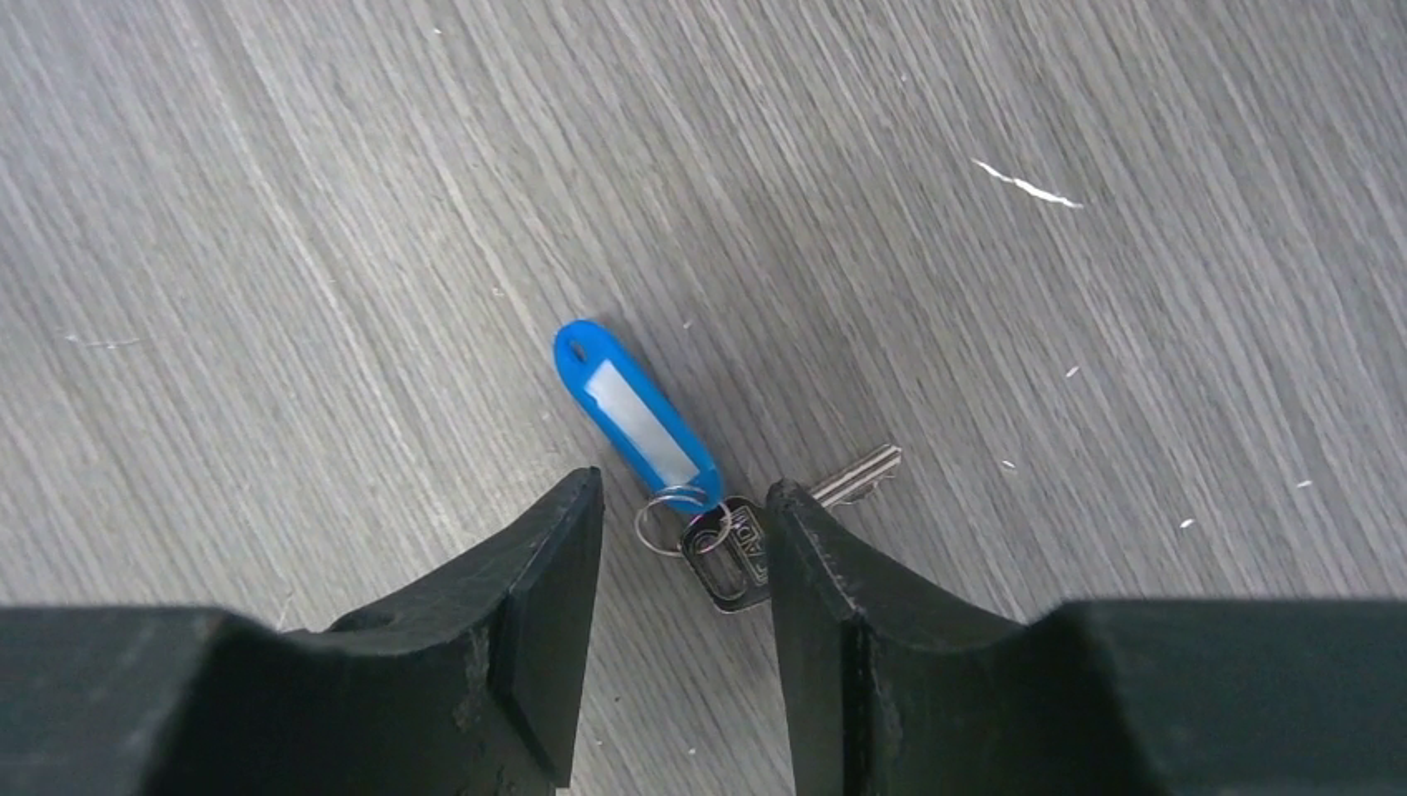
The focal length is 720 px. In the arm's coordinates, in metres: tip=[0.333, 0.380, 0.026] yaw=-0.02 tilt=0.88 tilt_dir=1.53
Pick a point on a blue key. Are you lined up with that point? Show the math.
Blue key: at (608, 382)
Spot straight below the gripper: (680, 493)
Offset right in the image ≈ -0.014 m
Offset up in the image ≈ 0.024 m
Image right, in the arm's axes = (cos(yaw), sin(yaw)) = (cos(-0.02), sin(-0.02)) = (1.000, -0.020)
Image up, in the arm's axes = (-sin(yaw), cos(yaw)) = (0.020, 1.000)
Move = offset right · image right + offset up · image up = -0.014 · (1.000, -0.020) + 0.024 · (0.020, 1.000) = (-0.014, 0.024) m
Target = tip + move = (0.333, 0.380) + (-0.014, 0.024) = (0.319, 0.404) m
Length of the move = √((-0.014)² + 0.024²) = 0.028 m
Lined up (within 0.02 m)? 0.028 ≥ 0.02, so no
